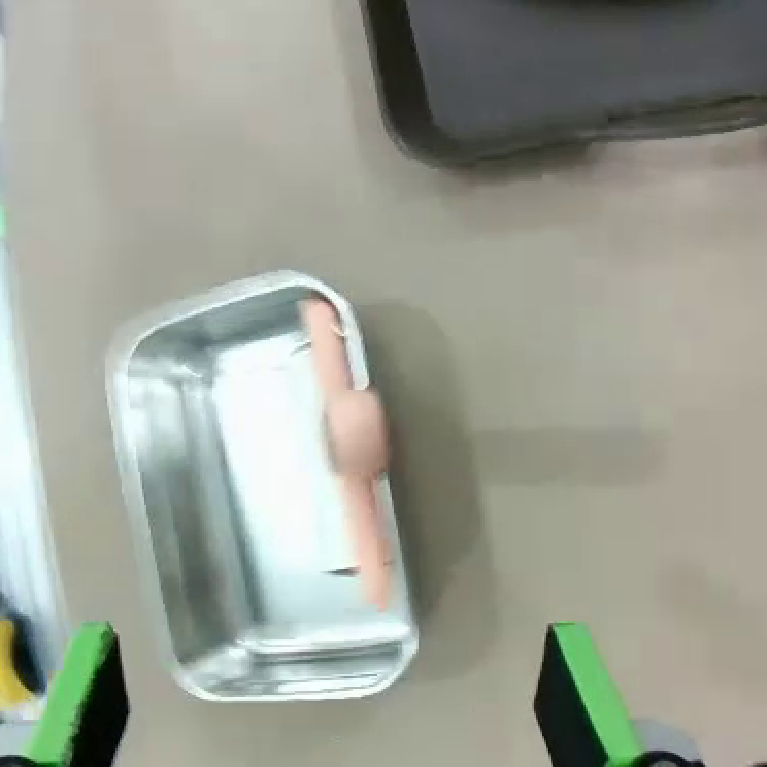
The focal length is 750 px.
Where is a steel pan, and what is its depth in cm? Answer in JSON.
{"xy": [264, 489], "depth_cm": 39.0}
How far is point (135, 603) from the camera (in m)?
0.42
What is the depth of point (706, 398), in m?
0.31
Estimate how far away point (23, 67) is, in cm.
44.7
